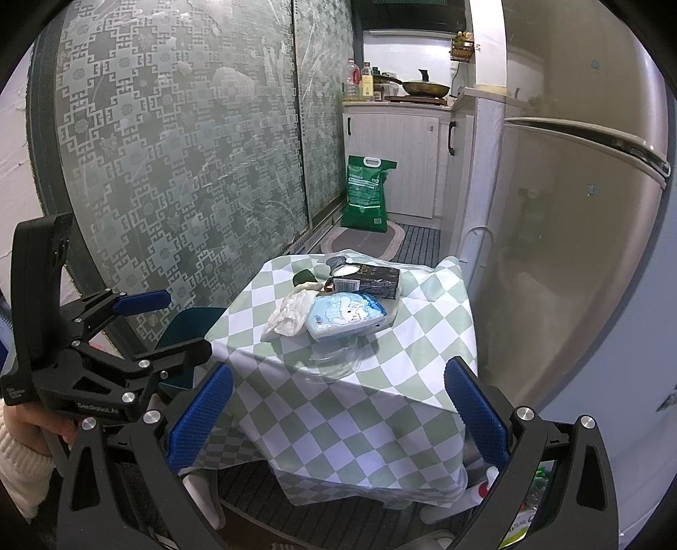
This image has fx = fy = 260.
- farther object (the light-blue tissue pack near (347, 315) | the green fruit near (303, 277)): green fruit
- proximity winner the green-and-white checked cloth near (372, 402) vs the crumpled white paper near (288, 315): green-and-white checked cloth
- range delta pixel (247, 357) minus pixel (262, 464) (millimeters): -285
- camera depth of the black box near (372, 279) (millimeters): 274
